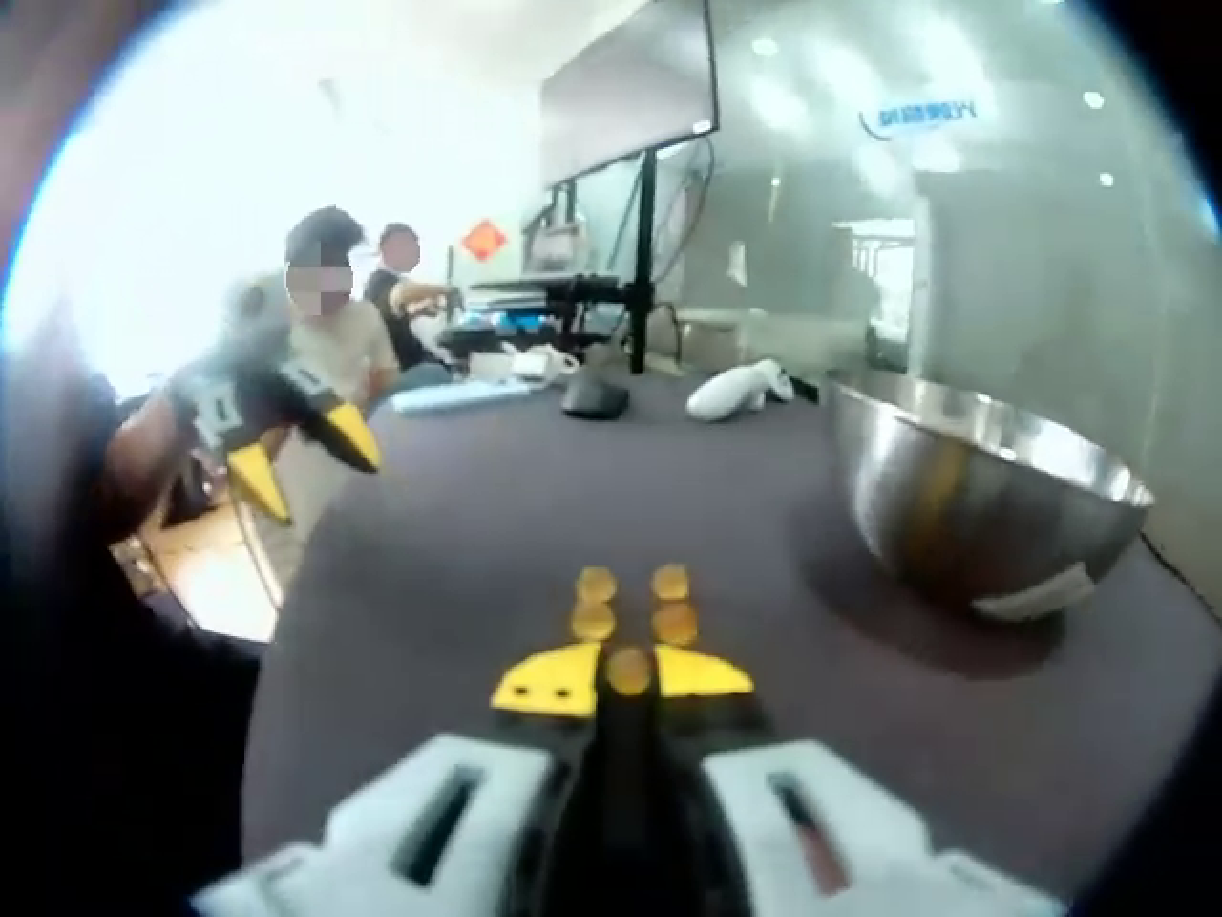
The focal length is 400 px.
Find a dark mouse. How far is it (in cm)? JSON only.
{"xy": [596, 400], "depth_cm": 39.8}
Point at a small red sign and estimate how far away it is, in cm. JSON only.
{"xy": [485, 239], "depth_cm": 328.0}
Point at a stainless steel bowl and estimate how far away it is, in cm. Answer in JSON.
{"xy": [965, 459], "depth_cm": 9.0}
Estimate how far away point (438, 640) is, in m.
0.127
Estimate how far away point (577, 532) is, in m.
0.207
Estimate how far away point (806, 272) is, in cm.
68.4
